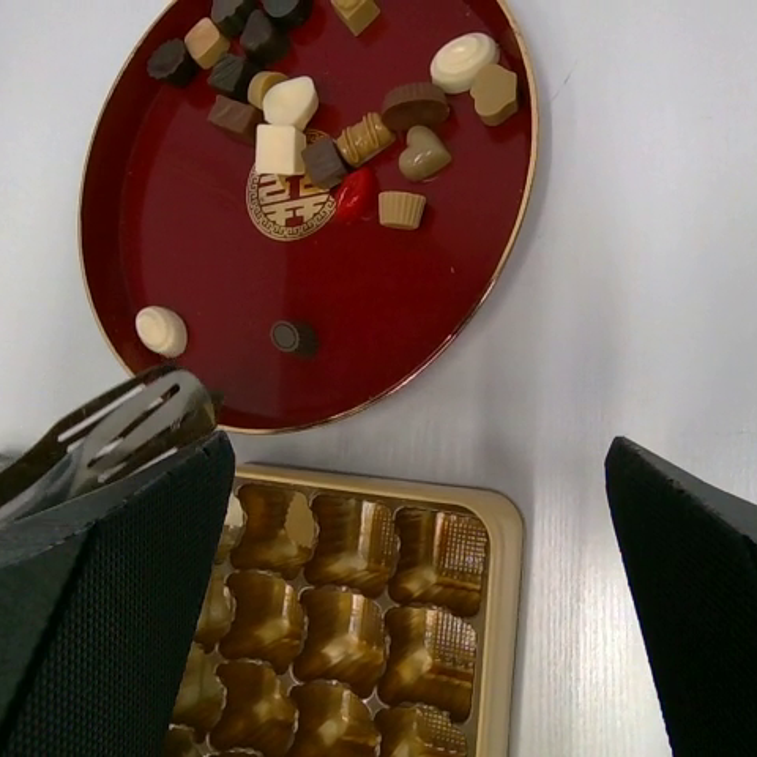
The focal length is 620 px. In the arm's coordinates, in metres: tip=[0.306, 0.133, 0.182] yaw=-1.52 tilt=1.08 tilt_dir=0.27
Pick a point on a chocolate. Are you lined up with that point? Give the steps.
Chocolate: pixel (417, 103)
Spot straight below the gripper: (549, 465)
Offset right in the picture ≈ -0.060 m
Offset up in the picture ≈ 0.190 m
Picture right, in the arm's axes = (cos(yaw), sin(yaw)) = (cos(-1.52), sin(-1.52)) = (0.051, -0.999)
Picture up, in the arm's axes = (-sin(yaw), cos(yaw)) = (0.999, 0.051)
Move = offset right × picture right + offset up × picture up = -0.060 × (0.051, -0.999) + 0.190 × (0.999, 0.051) = (0.187, 0.070) m
Target = tip + move = (0.306, 0.133) + (0.187, 0.070) = (0.493, 0.203) m
Length of the move = √(0.187² + 0.070²) = 0.200 m
Lined up (within 0.02 m)? 0.200 ≥ 0.02, so no
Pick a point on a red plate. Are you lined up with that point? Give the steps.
Red plate: pixel (171, 237)
Spot straight below the gripper: (549, 465)
Offset right in the picture ≈ -0.242 m
Offset up in the picture ≈ 0.146 m
Picture right, in the arm's axes = (cos(yaw), sin(yaw)) = (cos(-1.52), sin(-1.52)) = (0.051, -0.999)
Picture up, in the arm's axes = (-sin(yaw), cos(yaw)) = (0.999, 0.051)
Move = offset right × picture right + offset up × picture up = -0.242 × (0.051, -0.999) + 0.146 × (0.999, 0.051) = (0.134, 0.249) m
Target = tip + move = (0.306, 0.133) + (0.134, 0.249) = (0.440, 0.382) m
Length of the move = √(0.134² + 0.249²) = 0.283 m
Lined up (within 0.02 m)? 0.283 ≥ 0.02, so no
